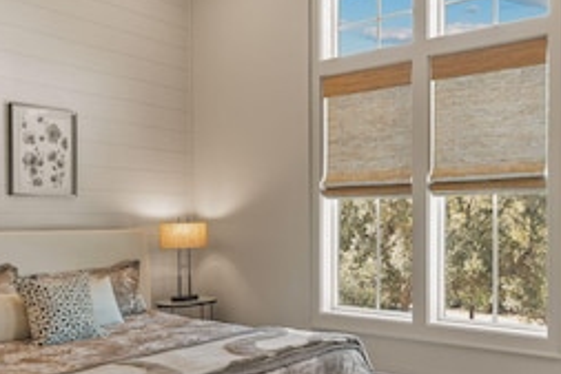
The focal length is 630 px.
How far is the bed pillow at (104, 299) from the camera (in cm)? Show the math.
Edges: (94, 276), (110, 328)
True size: about 33.2 cm
Apparent size = sqrt((110 - 94)^2 + (328 - 276)^2) = 54 px
Distance = focal length * true size / apparent size = 630 * 33.2 / 54 = 387.3 cm
